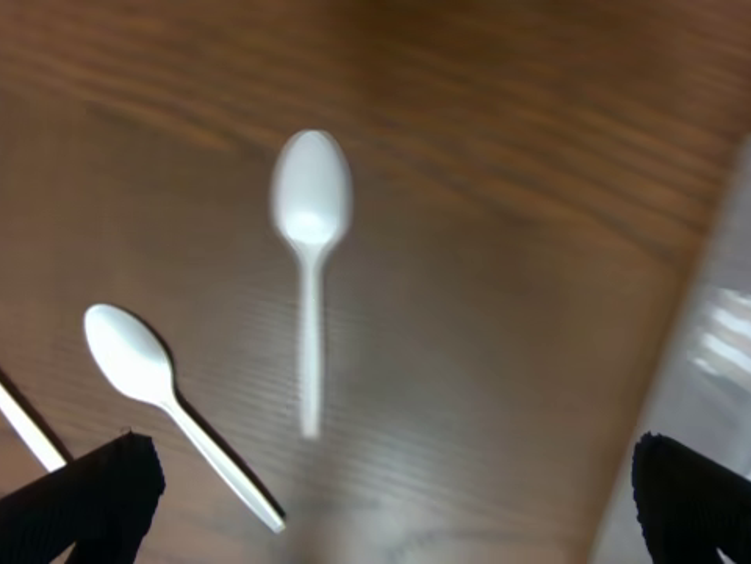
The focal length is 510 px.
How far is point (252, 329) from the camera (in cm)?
28.4
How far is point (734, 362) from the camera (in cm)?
28.9
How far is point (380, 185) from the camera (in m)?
0.268
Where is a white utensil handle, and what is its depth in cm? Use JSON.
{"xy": [224, 467], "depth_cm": 30.0}
